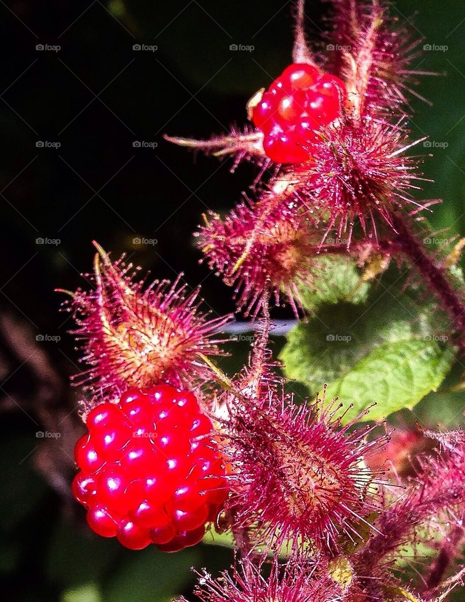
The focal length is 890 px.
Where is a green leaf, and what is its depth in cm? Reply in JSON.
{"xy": [371, 350], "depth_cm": 8.8}
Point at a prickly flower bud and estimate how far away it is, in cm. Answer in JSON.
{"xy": [140, 331], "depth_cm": 7.7}
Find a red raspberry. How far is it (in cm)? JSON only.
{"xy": [150, 470], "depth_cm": 7.0}
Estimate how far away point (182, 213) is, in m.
0.097
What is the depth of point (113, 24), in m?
0.092
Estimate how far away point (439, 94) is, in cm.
9.0
